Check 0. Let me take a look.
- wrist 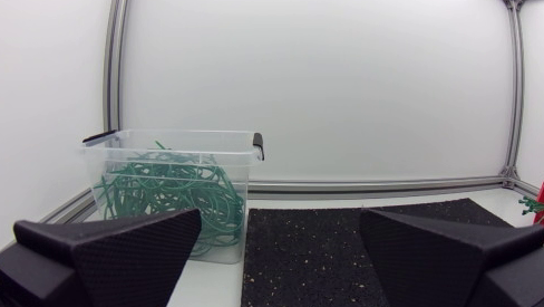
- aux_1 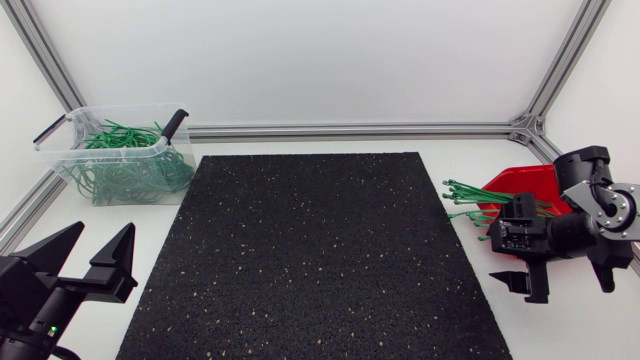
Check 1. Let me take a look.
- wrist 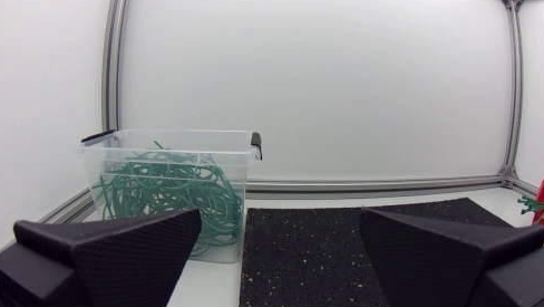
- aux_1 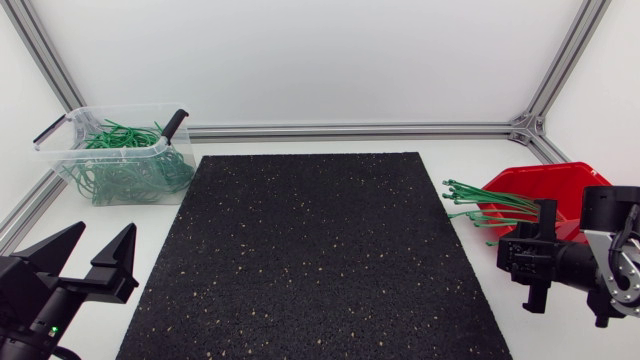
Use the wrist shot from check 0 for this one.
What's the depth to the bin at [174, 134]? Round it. From the lens, the bin at [174, 134] is about 46 cm away.
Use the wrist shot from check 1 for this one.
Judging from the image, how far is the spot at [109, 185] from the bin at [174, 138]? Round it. The segment joining the spot at [109, 185] and the bin at [174, 138] has a length of 17 cm.
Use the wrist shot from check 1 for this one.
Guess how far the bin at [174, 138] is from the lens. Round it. The range from the camera to the bin at [174, 138] is 46 cm.
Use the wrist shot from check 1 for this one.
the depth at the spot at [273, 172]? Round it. The spot at [273, 172] appears at a camera distance of 65 cm.
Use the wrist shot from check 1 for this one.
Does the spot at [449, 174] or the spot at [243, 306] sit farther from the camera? Out of the spot at [449, 174] and the spot at [243, 306], the one further from the camera is the spot at [449, 174].
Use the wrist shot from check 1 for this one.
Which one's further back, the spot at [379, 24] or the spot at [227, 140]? Of the spot at [379, 24] and the spot at [227, 140], the camera is farther from the spot at [379, 24].
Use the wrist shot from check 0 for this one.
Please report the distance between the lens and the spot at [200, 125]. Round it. The estimated depth of the spot at [200, 125] from the camera is 61 cm.
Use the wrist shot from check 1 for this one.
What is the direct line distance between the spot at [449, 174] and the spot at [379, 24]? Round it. The straight-line distance between the spot at [449, 174] and the spot at [379, 24] is 52 cm.
